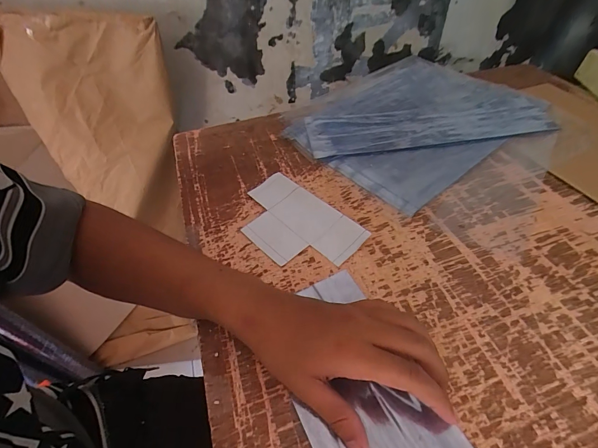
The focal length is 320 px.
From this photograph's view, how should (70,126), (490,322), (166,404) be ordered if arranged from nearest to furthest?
(490,322) < (166,404) < (70,126)

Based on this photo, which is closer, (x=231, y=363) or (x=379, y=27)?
(x=231, y=363)

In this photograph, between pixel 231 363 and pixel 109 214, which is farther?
pixel 109 214

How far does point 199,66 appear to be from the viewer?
2.875ft

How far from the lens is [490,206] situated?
0.41m

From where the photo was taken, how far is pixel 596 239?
0.37 metres

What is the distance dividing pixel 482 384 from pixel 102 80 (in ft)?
2.84

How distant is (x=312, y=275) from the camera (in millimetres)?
351

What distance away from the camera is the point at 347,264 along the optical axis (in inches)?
14.05

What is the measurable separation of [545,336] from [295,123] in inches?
16.86

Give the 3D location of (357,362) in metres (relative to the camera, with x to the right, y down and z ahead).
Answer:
(0.042, 0.100, 0.228)

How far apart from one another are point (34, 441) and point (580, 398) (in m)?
0.43

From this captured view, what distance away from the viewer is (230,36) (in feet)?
2.57

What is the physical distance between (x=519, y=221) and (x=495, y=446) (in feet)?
0.85

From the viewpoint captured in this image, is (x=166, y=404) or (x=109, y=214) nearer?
(x=109, y=214)

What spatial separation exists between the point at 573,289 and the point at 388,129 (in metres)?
0.32

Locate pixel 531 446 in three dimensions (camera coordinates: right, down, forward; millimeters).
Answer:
(175, 168, 239)

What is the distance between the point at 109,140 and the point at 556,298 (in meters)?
0.91

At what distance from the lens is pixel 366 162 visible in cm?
46.9

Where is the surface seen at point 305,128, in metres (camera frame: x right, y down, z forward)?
(0.010, -0.160, 0.528)

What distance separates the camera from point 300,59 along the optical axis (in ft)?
2.94

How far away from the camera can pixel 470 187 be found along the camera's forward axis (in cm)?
43.3

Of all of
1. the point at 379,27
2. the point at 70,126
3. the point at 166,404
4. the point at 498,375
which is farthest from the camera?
the point at 379,27
